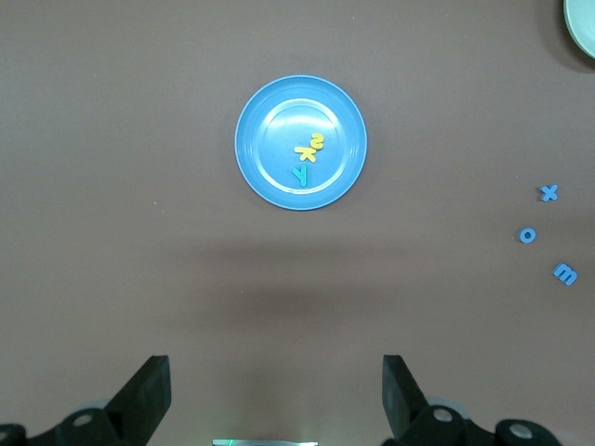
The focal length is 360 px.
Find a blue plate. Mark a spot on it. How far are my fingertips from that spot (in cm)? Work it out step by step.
Where the fingertips would meet: at (277, 363), depth ~ 16.4 cm
Blue plate: at (270, 124), depth ~ 54.9 cm
Ahead = object depth - fingertip depth = 54.9 - 16.4 = 38.5 cm
Right of the fingertips ~ -3.6 cm
Down from the fingertips ~ -21.8 cm
Distance = sqrt(ahead**2 + right**2 + down**2) = sqrt(38.5**2 + (-3.6)**2 + (-21.8)**2) = 44.4 cm
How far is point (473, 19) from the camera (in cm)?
53.0
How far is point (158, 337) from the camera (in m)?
0.62
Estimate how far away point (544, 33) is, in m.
0.53
